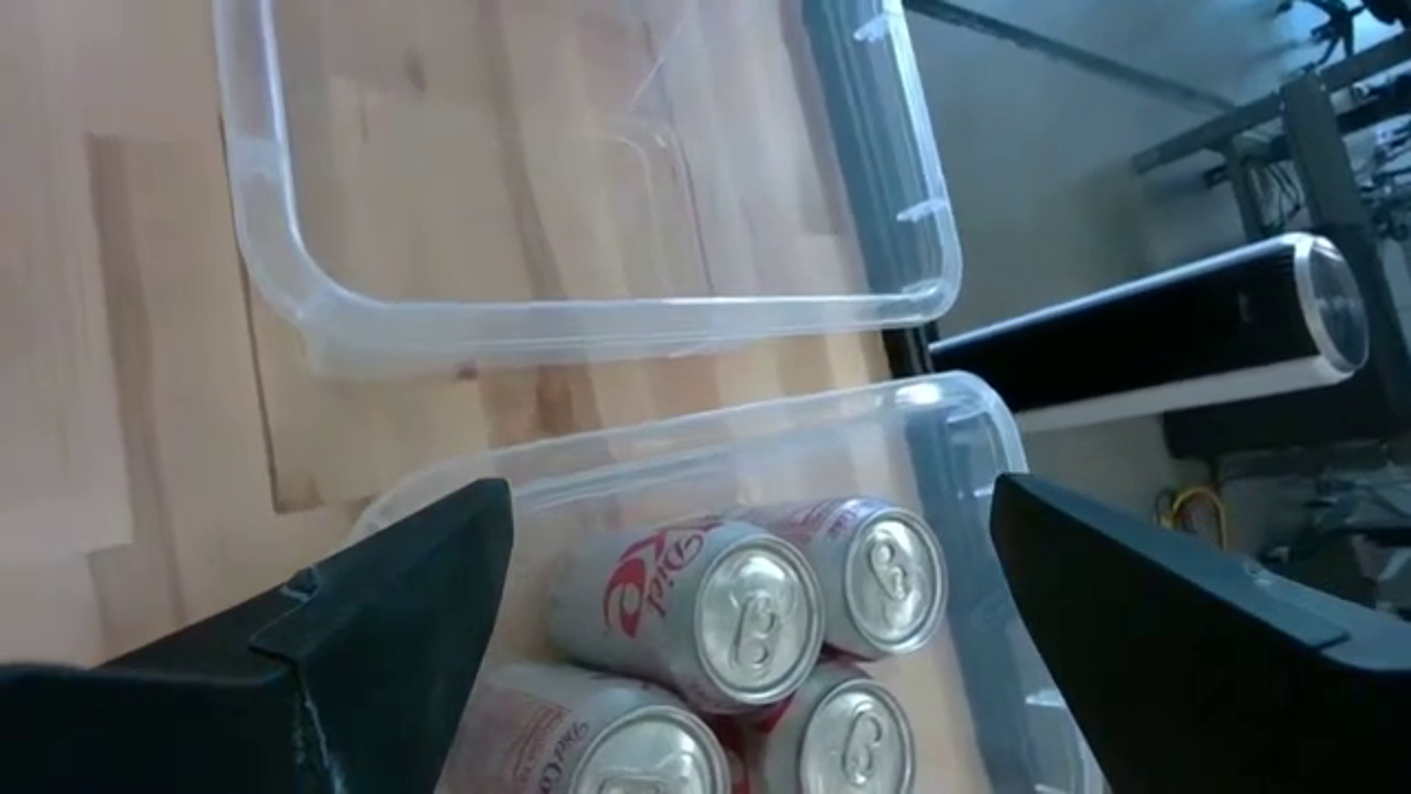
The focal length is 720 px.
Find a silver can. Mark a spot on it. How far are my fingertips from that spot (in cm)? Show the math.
Where the fingertips would meet: at (771, 516), depth ≈ 10.9 cm
Silver can: at (869, 548), depth ≈ 27.3 cm
Ahead = object depth - fingertip depth = 27.3 - 10.9 = 16.4 cm
Right of the fingertips ≈ 5.4 cm
Down from the fingertips ≈ 4.0 cm
Distance = sqrt(ahead^2 + right^2 + down^2) = sqrt(16.4^2 + 5.4^2 + 4.0^2) = 17.7 cm
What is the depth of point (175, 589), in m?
0.256
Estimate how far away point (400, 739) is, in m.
0.076
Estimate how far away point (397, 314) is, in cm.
17.3
